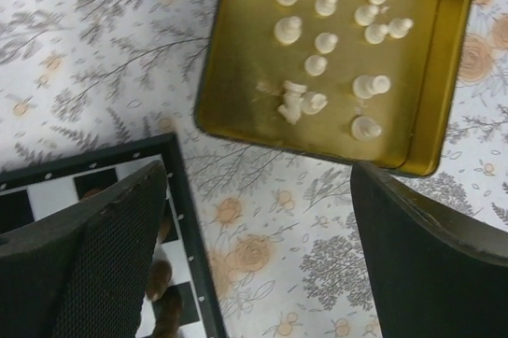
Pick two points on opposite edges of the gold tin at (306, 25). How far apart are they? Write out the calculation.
True size ≈ 17.8 cm
Endpoints: (218, 7), (459, 57)
Size in pixels = √((459 − 218)² + (57 − 7)²) = 246 px
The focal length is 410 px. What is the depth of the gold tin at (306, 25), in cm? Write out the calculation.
Distance from the camera = focal length × true size ÷ size in pixels = 410 × 17.8 ÷ 246 = 29.7 cm
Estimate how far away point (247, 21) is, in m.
0.310
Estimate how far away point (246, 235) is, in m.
0.316
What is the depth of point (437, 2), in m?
0.324
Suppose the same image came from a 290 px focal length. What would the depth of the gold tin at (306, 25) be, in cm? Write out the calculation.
Distance from the camera = focal length × true size ÷ size in pixels = 290 × 17.8 ÷ 246 = 21.0 cm
